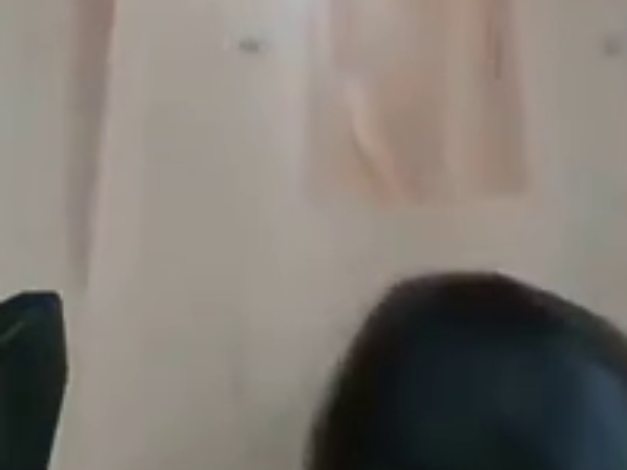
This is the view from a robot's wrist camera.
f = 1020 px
Would you say the point at (524, 351) or the point at (423, 108) is farther from the camera?
A) the point at (524, 351)
B) the point at (423, 108)
B) the point at (423, 108)
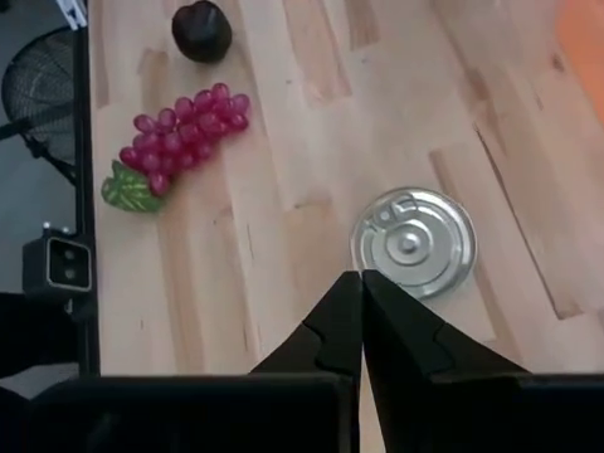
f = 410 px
Would you say the point at (223, 393) or the can at pixel (413, 242) is farther from the camera?
A) the point at (223, 393)
B) the can at pixel (413, 242)
B) the can at pixel (413, 242)
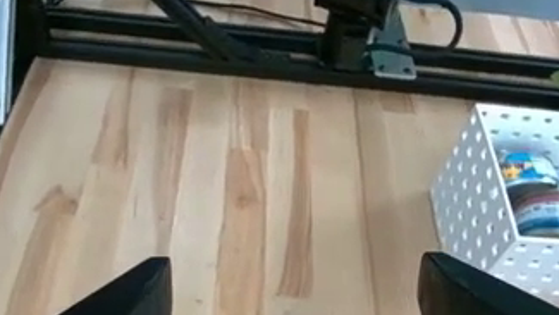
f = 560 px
Would you say the point at (466, 172) or the point at (351, 57) is farther from the camera?
A) the point at (466, 172)
B) the point at (351, 57)
B) the point at (351, 57)
